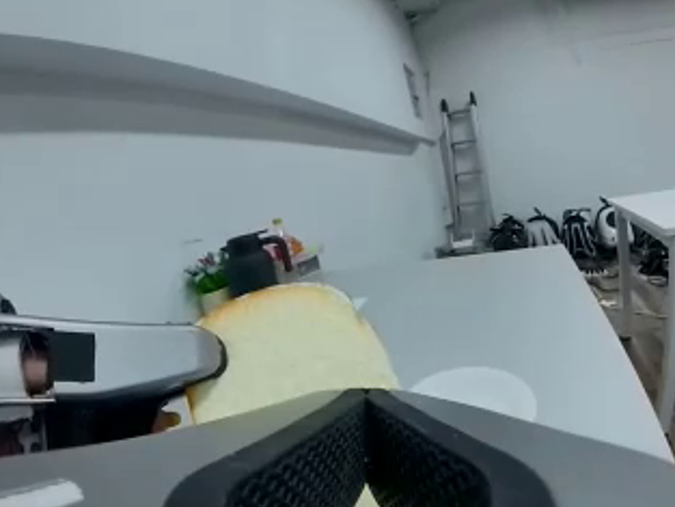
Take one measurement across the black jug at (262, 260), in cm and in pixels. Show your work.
Actual span ~ 17.6 cm
Endpoints: (225, 269), (287, 254)
Span in pixels = sqrt((287 - 225)**2 + (269 - 254)**2) = 64 px
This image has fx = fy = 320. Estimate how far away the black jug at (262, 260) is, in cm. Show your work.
Distance = focal length * actual span / span in pixels = 320 * 17.6 / 64 = 88.0 cm
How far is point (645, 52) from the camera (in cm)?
260.2
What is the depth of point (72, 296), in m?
0.545
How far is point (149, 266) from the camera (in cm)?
74.0
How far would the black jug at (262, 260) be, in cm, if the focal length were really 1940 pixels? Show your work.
Distance = focal length * actual span / span in pixels = 1940 * 17.6 / 64 = 533.5 cm
